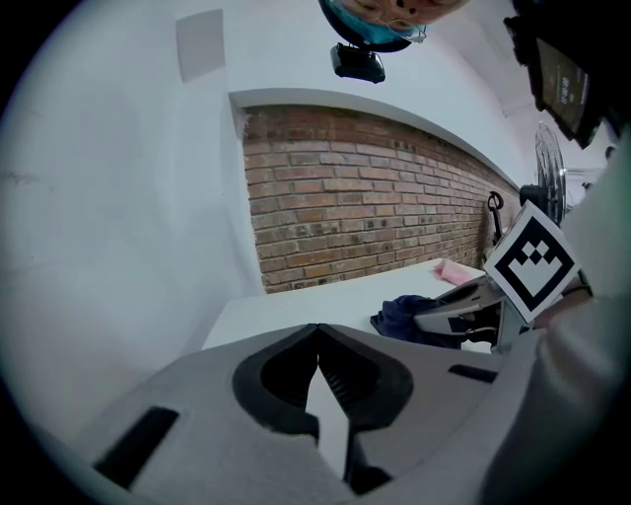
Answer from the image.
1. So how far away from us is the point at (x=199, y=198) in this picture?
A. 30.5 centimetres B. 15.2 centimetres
A
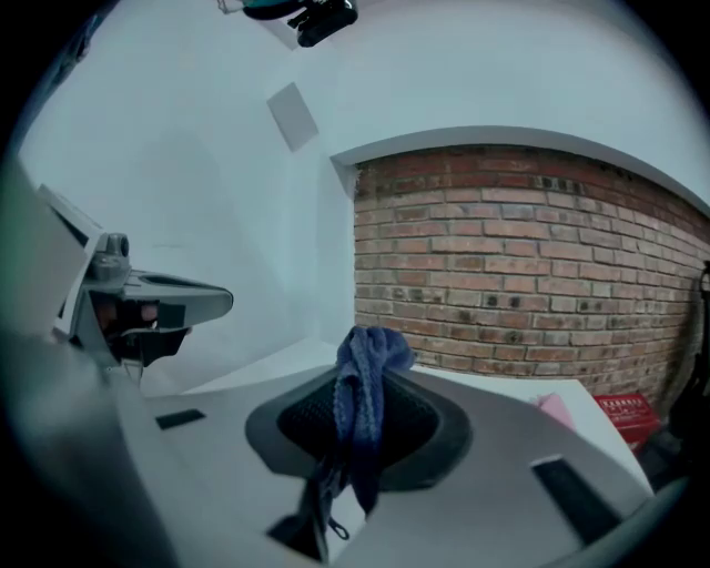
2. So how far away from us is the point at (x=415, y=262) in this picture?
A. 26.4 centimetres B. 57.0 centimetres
B
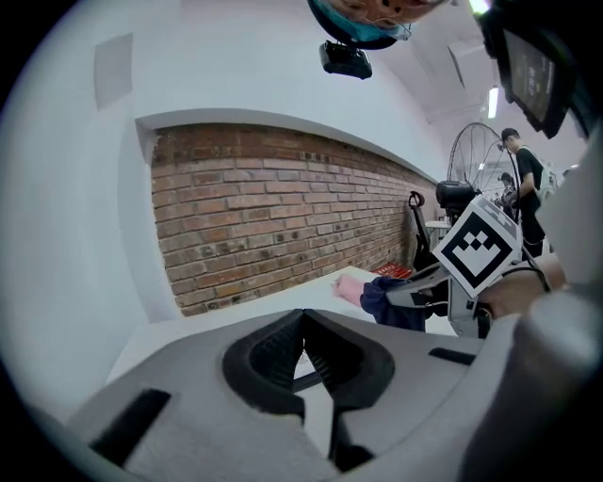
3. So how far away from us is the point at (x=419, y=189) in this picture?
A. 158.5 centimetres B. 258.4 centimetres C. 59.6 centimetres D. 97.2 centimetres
A
